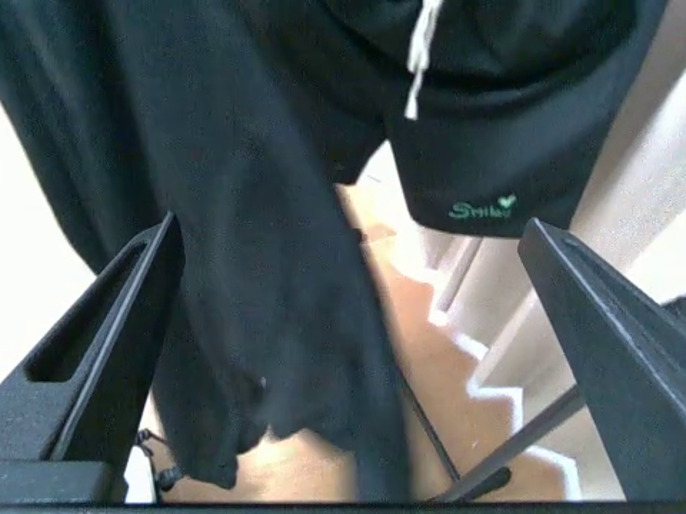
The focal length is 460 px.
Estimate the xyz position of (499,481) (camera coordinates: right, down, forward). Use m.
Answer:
(0.337, 0.489, 1.008)

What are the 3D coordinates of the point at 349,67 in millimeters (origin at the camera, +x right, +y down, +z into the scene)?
(7, -236, 571)

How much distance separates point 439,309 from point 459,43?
84.2cm

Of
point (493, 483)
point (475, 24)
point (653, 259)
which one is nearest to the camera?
point (475, 24)

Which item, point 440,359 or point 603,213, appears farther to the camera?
point 440,359

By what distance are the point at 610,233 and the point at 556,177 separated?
250 millimetres

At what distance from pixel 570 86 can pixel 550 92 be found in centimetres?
1.9

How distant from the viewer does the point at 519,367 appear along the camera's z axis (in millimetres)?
1091

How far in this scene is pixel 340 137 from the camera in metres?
0.68

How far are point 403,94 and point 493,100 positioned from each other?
106 millimetres

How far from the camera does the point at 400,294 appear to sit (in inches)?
49.82

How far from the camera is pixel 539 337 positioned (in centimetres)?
99.9

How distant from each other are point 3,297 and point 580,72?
132.1cm

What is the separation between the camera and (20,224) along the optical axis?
4.143 ft

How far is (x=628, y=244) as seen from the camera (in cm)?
71.3

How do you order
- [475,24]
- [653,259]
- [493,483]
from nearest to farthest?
[475,24] → [653,259] → [493,483]

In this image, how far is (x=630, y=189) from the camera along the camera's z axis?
2.174 ft

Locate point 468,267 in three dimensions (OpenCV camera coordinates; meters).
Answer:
(0.287, 0.025, 1.085)

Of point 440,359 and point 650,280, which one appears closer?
point 650,280

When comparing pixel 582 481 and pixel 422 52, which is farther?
pixel 582 481

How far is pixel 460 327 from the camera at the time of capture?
122.2cm

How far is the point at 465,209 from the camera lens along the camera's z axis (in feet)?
2.02

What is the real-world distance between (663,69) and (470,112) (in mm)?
240
